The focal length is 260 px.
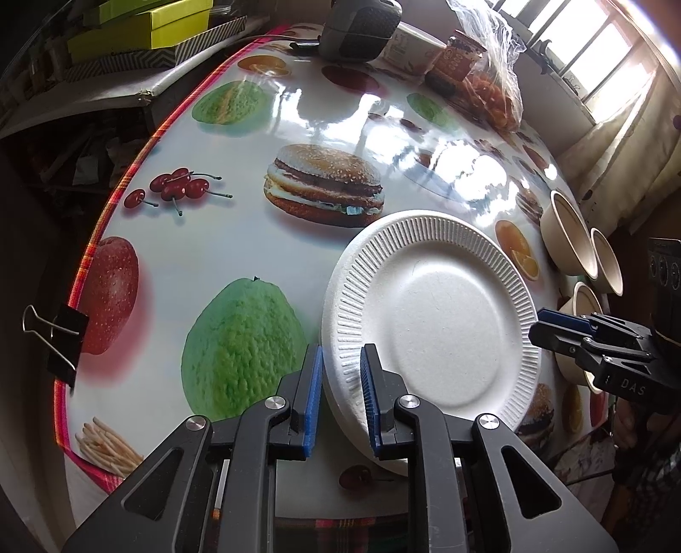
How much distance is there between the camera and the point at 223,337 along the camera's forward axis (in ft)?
0.442

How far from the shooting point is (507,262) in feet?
0.573

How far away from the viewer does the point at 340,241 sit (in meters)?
0.177

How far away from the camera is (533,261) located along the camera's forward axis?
0.244m

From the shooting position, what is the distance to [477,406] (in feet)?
0.465

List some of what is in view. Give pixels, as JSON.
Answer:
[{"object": "paper cup", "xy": [408, 46]}, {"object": "jar", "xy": [460, 59]}, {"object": "binder clip", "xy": [55, 335]}]

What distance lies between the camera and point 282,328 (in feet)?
0.480

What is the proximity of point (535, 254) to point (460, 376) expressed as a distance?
0.216 meters

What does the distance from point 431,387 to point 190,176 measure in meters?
0.219

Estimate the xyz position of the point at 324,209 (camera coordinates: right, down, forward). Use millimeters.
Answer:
(-11, -55, 182)

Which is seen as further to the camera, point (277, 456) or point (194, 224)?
point (194, 224)

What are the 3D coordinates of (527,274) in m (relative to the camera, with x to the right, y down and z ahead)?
(0.206, -0.012, 0.232)

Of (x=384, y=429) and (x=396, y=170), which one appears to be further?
(x=396, y=170)

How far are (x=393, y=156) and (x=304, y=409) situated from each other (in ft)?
0.763

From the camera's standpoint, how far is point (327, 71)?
26.6cm

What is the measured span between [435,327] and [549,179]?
0.511 metres

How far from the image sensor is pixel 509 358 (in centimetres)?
15.7

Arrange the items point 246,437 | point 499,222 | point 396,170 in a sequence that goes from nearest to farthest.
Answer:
point 246,437
point 396,170
point 499,222
